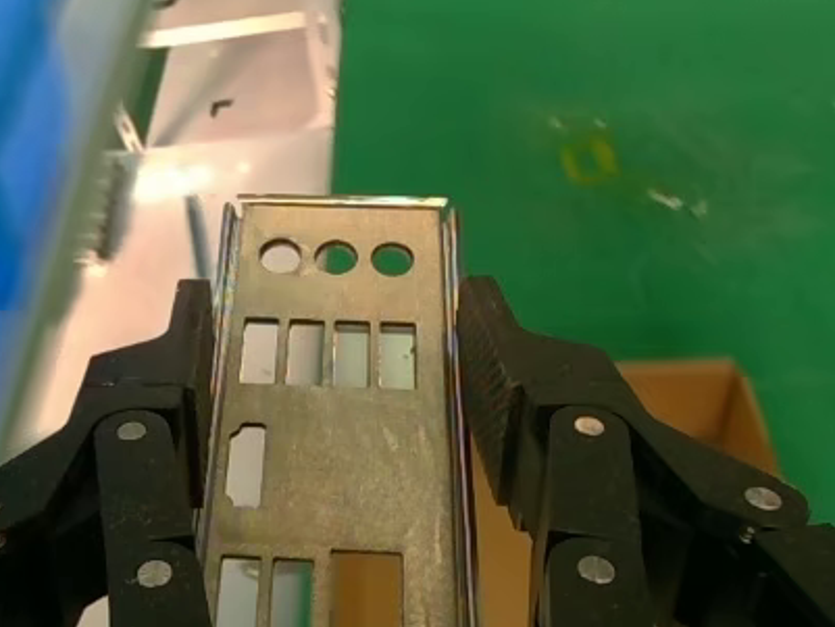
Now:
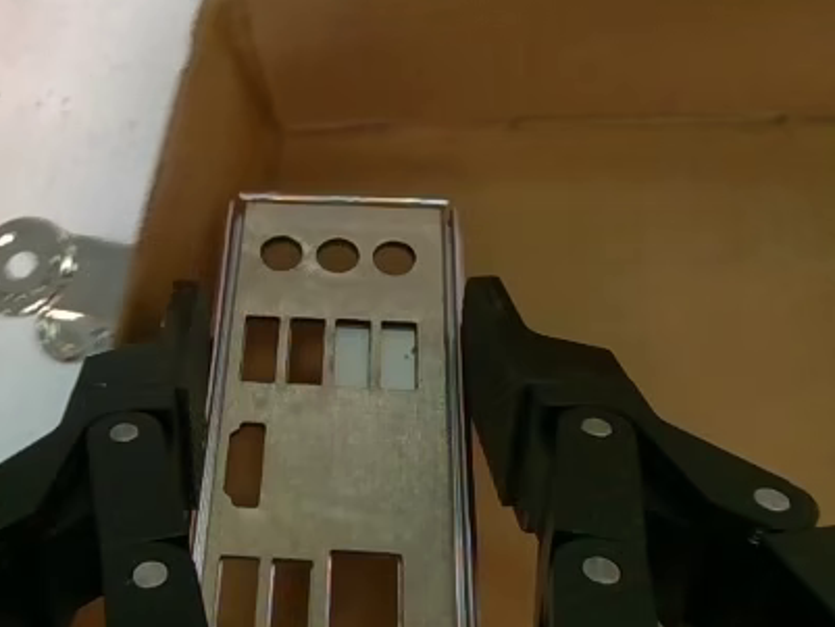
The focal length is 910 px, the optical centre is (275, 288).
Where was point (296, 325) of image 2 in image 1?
moved
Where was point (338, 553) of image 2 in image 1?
moved
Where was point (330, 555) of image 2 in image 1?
moved
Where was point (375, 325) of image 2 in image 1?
moved
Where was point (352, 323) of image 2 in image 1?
moved
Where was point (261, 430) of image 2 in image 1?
moved
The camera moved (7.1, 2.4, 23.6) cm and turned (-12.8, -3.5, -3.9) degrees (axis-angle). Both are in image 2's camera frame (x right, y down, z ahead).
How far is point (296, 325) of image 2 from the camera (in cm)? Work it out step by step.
In image 1: it moved, so can't triangulate
Depth: about 17.2 cm
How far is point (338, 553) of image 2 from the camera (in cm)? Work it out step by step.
In image 1: it moved, so can't triangulate
Depth: about 14.5 cm
